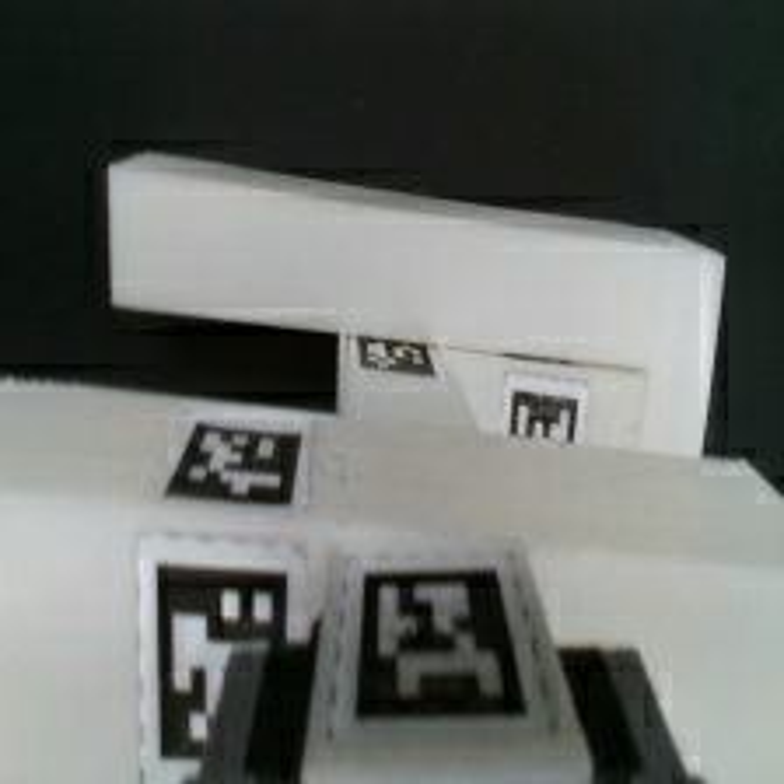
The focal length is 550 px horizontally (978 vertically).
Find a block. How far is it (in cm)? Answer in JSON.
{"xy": [190, 239], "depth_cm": 14.5}
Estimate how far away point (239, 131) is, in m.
0.17
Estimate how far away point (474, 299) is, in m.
0.16
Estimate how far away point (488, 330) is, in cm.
15.9
